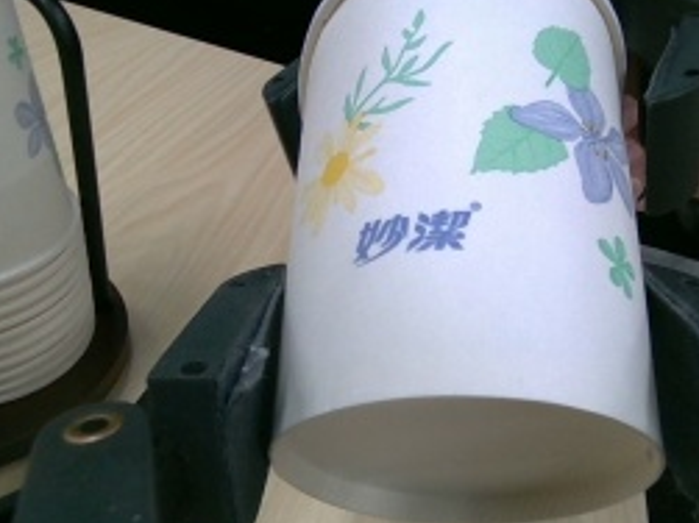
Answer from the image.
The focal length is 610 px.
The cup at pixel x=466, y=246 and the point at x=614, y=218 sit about 0.022 meters from each other.
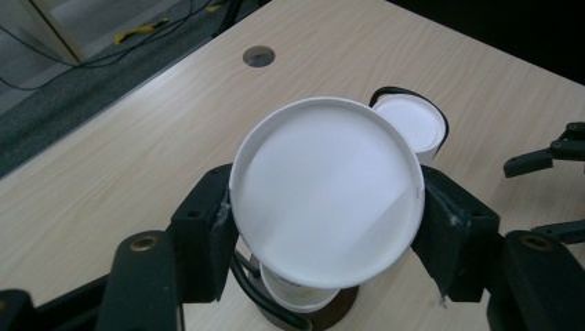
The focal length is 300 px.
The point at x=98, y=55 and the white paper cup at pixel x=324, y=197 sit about 1.707 meters from each other.
